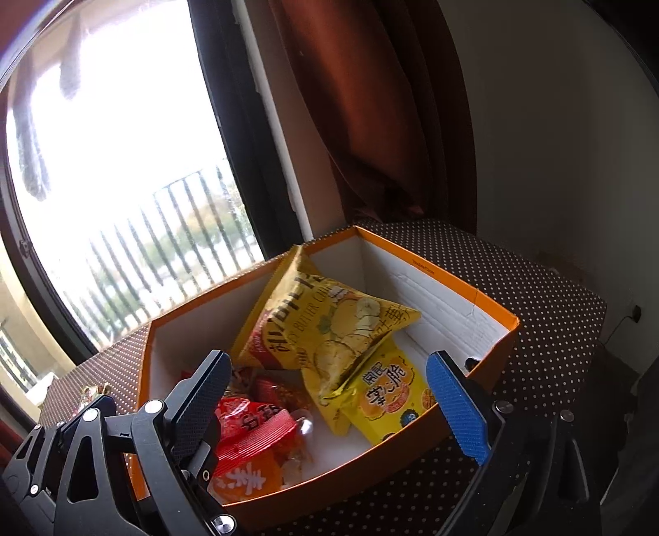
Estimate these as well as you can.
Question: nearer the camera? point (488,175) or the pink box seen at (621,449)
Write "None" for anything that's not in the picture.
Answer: None

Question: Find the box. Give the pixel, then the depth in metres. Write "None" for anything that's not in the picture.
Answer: (471,292), 0.18 m

